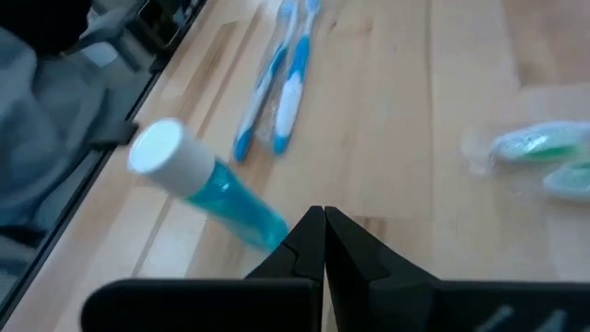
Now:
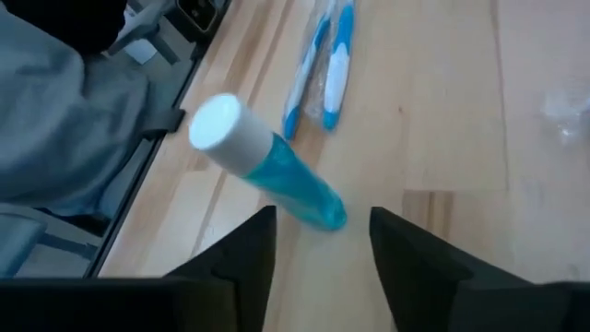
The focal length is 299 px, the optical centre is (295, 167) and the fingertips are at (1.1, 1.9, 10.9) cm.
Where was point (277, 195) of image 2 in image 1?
[219, 218]
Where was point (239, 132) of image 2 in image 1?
[178, 159]
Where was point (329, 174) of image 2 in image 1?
[276, 197]
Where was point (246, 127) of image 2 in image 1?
[185, 155]
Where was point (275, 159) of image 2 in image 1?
[215, 184]
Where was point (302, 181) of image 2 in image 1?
[243, 205]
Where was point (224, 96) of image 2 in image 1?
[167, 123]
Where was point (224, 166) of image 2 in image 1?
[164, 188]
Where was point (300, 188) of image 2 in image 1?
[242, 212]
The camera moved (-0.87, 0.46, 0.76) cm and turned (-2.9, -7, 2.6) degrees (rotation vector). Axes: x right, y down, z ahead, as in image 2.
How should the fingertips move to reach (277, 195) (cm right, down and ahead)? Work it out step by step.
Same point in image 1: (219, 218)
Lens distortion: small
Without the rotation = (219, 218) rotated by (2.9, 7, -2.6) degrees = (259, 204)
Shift in x = 259 - 277 = -18 px
Pixels from centre = 259 - 295 = -36 px
Depth = (focal length * move right - pixels from centre * move ahead) / shift = (299 * (-0.87) - (-36) * 0.76) / (-18) = (-260.13 - (-27.36)) / (-18) = -232.77 / (-18) = 12.9 cm
Right of the camera = (x - centre x) * depth / focal length = (277 - 295) * 12.9 / 299 = -0.8 cm
Down from the camera = (y - centre y) * depth / focal length = (195 - 167) * 12.9 / 299 = 1.2 cm
From the fingertips = (right, down, depth) - fingertips = (-0.8, 1.2, 12.9) - (1.1, 1.9, 10.9) = (-1.9, -0.7, 2.0) cm
Between the fingers? no
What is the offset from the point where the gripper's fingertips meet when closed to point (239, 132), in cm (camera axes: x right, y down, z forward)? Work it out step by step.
Same point in image 1: (178, 159)
Lens distortion: small
Without the rotation = (178, 159) rotated by (2.9, 7, -2.6) degrees = (218, 149)
Shift in x = 218 - 239 = -21 px
Pixels from centre = 218 - 295 = -77 px
Depth = (focal length * move right - pixels from centre * move ahead) / shift = (299 * (-0.87) - (-77) * 0.76) / (-21) = (-260.13 - (-58.52)) / (-21) = -201.61 / (-21) = 9.6 cm
Right of the camera = (x - centre x) * depth / focal length = (239 - 295) * 9.6 / 299 = -1.8 cm
Down from the camera = (y - centre y) * depth / focal length = (132 - 167) * 9.6 / 299 = -1.1 cm
From the fingertips = (right, down, depth) - fingertips = (-1.8, -1.1, 9.6) - (1.1, 1.9, 10.9) = (-2.9, -3.0, -1.3) cm
Between the fingers? no
